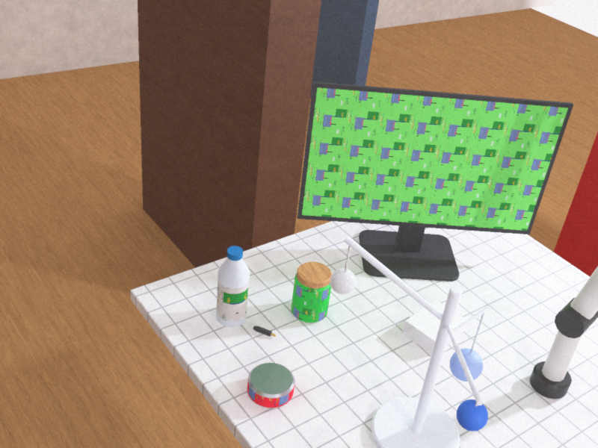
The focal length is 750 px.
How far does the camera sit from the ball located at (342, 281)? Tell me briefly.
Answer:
The depth is 1.21 metres.
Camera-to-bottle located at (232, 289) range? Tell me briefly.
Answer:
About 1.45 metres.
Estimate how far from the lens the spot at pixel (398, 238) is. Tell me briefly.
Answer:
Estimated at 1.73 metres.
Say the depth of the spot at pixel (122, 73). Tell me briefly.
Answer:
Roughly 4.44 metres from the viewpoint.
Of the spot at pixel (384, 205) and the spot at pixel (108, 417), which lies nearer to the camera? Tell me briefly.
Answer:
Looks like the spot at pixel (384, 205).
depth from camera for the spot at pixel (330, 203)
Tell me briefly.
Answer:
Close to 1.66 metres.
